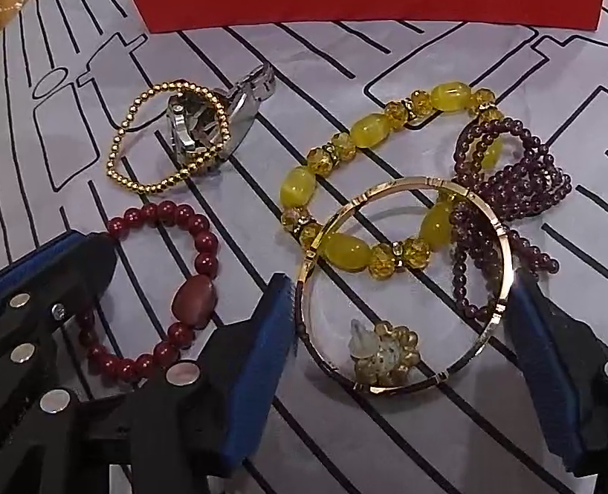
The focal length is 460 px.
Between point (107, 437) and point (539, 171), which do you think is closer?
point (107, 437)

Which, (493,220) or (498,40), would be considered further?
(498,40)

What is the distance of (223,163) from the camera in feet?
0.552

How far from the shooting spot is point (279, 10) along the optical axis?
190 mm

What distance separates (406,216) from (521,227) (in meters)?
0.035

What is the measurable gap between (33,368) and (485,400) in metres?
0.111

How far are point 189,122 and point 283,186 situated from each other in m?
0.049

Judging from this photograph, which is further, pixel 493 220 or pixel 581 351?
pixel 493 220

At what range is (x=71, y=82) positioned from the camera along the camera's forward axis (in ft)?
0.743

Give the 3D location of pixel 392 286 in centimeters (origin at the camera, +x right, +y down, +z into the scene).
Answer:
(2.5, 1.2, 13.1)

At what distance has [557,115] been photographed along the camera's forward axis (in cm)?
13.8

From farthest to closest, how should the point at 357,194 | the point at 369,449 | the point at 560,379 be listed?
the point at 357,194, the point at 369,449, the point at 560,379

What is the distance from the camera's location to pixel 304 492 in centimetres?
11.2

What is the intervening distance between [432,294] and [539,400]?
0.159 ft

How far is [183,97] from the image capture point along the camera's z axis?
0.560 ft

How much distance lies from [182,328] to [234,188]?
53 millimetres

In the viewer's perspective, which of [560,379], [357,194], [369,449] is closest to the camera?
[560,379]

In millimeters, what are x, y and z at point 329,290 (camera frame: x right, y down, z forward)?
(7, 13, 136)

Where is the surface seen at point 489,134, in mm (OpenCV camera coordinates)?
(59, -36, 137)

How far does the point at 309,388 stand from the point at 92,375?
0.078 metres

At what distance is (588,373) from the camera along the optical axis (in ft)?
0.237

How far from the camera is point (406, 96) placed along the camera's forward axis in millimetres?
158

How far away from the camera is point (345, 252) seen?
0.135 meters
